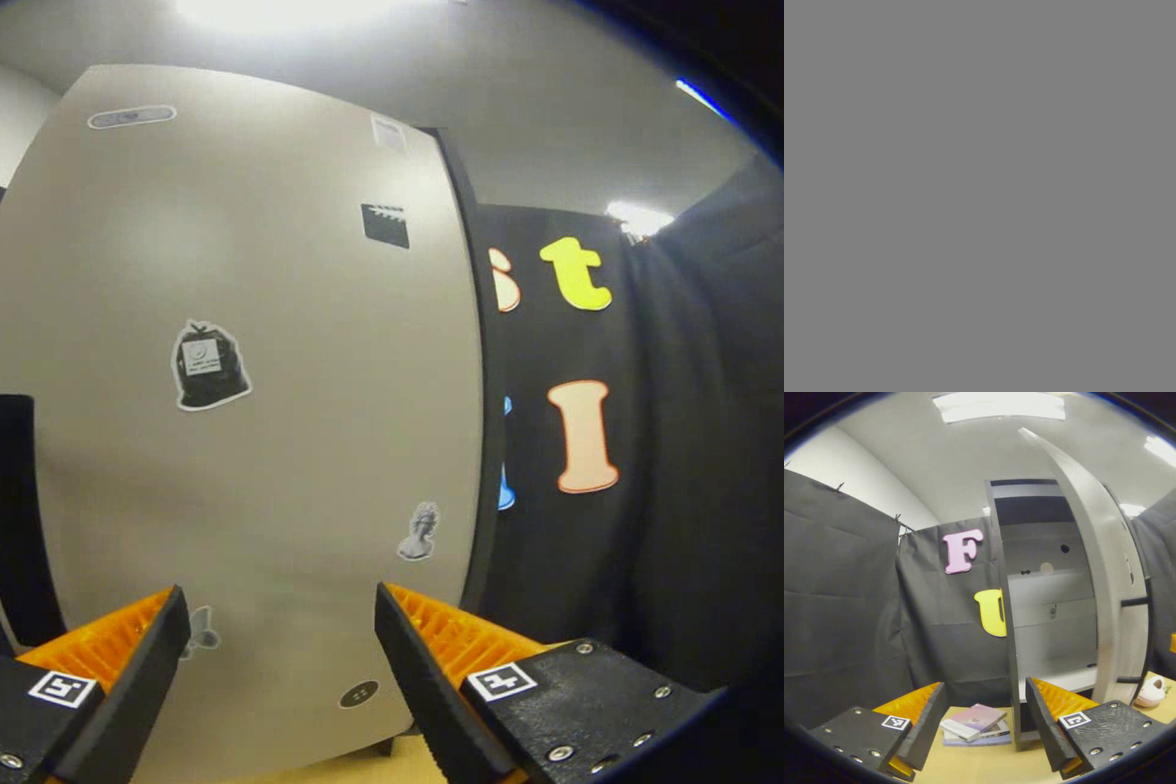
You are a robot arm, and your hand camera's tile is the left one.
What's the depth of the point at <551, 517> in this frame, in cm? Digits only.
88.2

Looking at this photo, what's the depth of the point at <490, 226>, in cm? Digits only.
119.9

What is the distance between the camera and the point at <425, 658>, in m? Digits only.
0.086

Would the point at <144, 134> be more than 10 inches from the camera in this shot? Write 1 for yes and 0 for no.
0

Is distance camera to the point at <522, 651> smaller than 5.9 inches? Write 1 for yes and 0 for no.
1

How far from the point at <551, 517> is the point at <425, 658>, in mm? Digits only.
929

